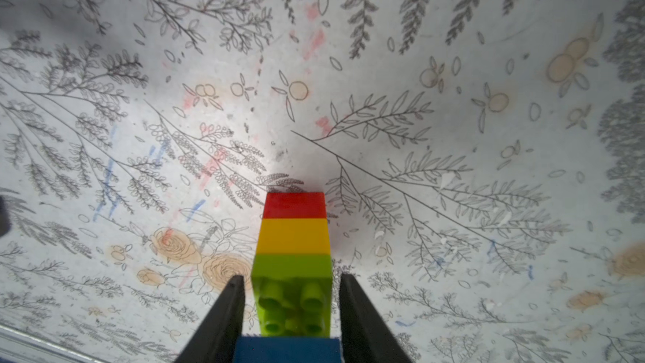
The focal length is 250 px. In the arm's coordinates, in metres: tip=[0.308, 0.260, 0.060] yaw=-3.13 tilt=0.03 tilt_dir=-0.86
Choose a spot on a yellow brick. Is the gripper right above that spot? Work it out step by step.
Yellow brick: pixel (289, 235)
Where the gripper would land: (293, 288)
Offset right in the image ≈ -0.003 m
Offset up in the image ≈ 0.007 m
Image right, in the arm's axes = (cos(yaw), sin(yaw)) = (cos(-3.13), sin(-3.13)) = (-1.000, -0.012)
Image up, in the arm's axes = (-sin(yaw), cos(yaw)) = (0.012, -1.000)
Move = offset right * image right + offset up * image up = -0.003 * (-1.000, -0.012) + 0.007 * (0.012, -1.000) = (0.003, -0.007) m
Goal = tip + move = (0.308, 0.260) + (0.003, -0.007) = (0.311, 0.253) m
Length of the move = sqrt(0.003^2 + (-0.007)^2) = 0.008 m
Lined up (within 0.02 m)? 0.008 < 0.02, so yes
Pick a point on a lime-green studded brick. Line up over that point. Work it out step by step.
Lime-green studded brick: pixel (291, 279)
Where the gripper would land: (293, 288)
Offset right in the image ≈ -0.001 m
Offset up in the image ≈ 0.005 m
Image right, in the arm's axes = (cos(yaw), sin(yaw)) = (cos(-3.13), sin(-3.13)) = (-1.000, -0.012)
Image up, in the arm's axes = (-sin(yaw), cos(yaw)) = (0.012, -1.000)
Move = offset right * image right + offset up * image up = -0.001 * (-1.000, -0.012) + 0.005 * (0.012, -1.000) = (0.001, -0.005) m
Goal = tip + move = (0.308, 0.260) + (0.001, -0.005) = (0.309, 0.255) m
Length of the move = sqrt(0.001^2 + (-0.005)^2) = 0.005 m
Already lined up (within 0.02 m)? 0.005 < 0.02, so yes
